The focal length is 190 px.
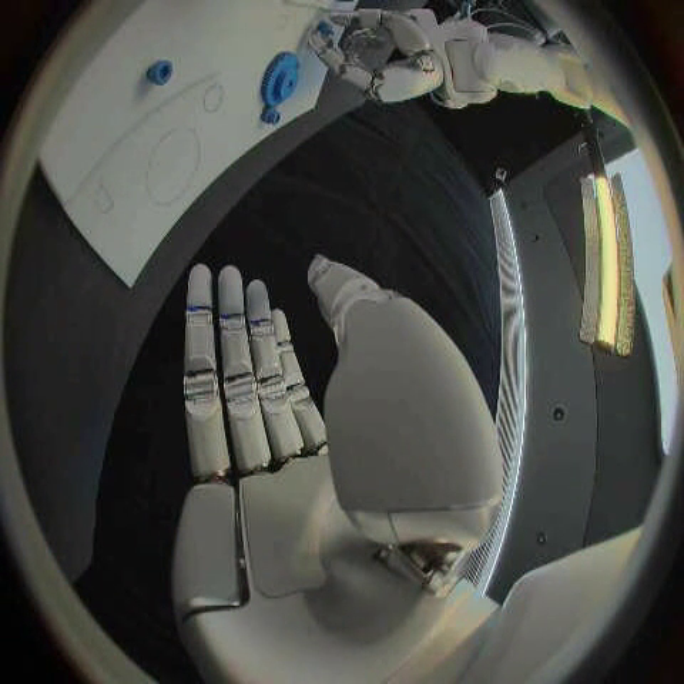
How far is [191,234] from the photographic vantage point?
0.633 ft

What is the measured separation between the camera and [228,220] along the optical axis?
0.26 metres

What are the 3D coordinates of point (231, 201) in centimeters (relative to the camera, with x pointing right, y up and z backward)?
(-16.6, 17.4, -24.2)

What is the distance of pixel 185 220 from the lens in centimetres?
16.7

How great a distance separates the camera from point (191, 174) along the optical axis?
0.13 meters

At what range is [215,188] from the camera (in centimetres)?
18.8

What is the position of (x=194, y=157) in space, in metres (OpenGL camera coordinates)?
(-0.142, 0.145, -0.124)

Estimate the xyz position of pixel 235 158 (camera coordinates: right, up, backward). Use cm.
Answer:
(-13.3, 19.0, -18.6)

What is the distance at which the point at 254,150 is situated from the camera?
210 millimetres

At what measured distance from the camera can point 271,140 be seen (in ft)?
0.76

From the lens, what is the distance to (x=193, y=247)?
21.0cm

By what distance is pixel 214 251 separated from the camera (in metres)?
0.25
